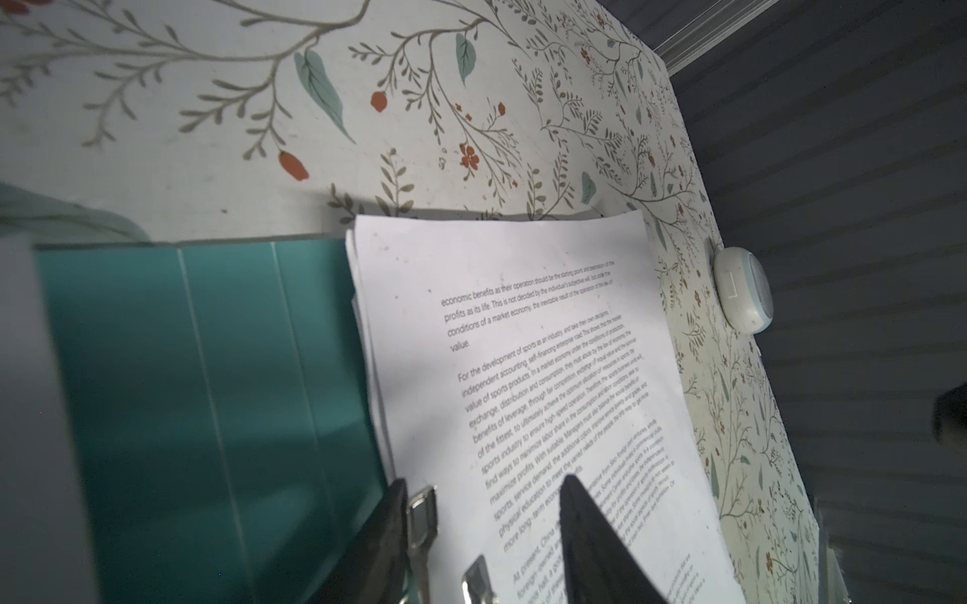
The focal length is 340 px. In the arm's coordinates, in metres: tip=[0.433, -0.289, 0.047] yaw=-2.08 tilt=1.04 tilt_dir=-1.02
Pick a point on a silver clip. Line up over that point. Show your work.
Silver clip: pixel (475, 582)
Spot straight below the gripper: (431, 490)
Offset right in the image ≈ 0.020 m
Offset up in the image ≈ -0.028 m
Image right, in the arm's axes = (cos(yaw), sin(yaw)) = (cos(-2.08), sin(-2.08)) = (-0.487, -0.873)
Image up, in the arm's axes = (-sin(yaw), cos(yaw)) = (0.873, -0.487)
Move = offset right × image right + offset up × image up = 0.020 × (-0.487, -0.873) + (-0.028) × (0.873, -0.487) = (-0.034, -0.004) m
Goal = tip + move = (0.433, -0.289) + (-0.034, -0.004) = (0.399, -0.293) m
Length of the move = √((-0.034)² + (-0.004)²) = 0.034 m
Lined up before moving (within 0.02 m)? 0.034 ≥ 0.02, so no
